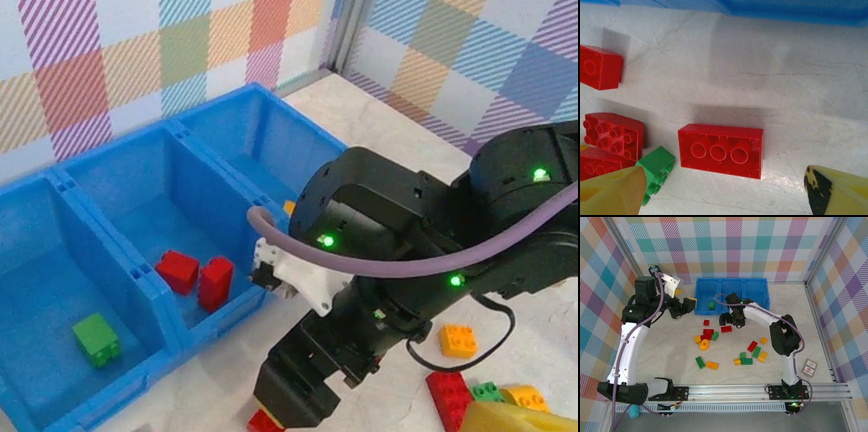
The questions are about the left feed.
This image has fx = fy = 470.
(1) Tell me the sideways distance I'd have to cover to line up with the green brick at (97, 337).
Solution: left by 12.3 centimeters
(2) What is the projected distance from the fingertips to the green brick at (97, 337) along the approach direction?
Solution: 31.3 centimeters
